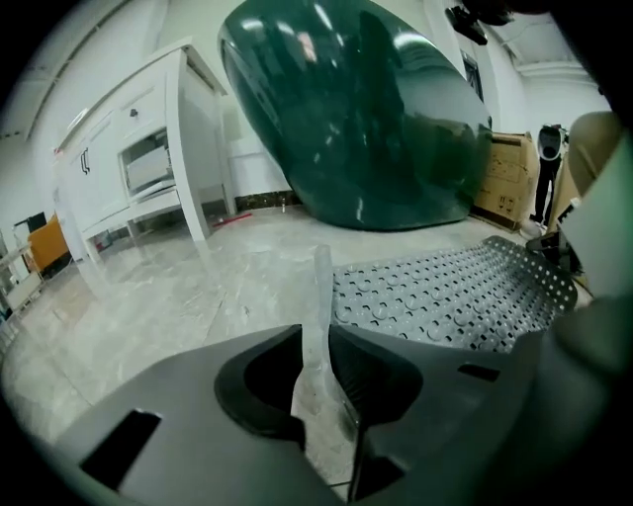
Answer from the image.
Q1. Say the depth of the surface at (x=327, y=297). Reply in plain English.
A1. The surface at (x=327, y=297) sits about 22.6 centimetres away.

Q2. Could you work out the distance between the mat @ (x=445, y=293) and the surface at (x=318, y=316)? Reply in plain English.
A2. My estimate is 21.5 centimetres.

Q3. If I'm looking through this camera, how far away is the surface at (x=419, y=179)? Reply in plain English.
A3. The camera is 33.3 centimetres from the surface at (x=419, y=179).

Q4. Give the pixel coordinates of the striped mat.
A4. This photo doesn't show any striped mat.

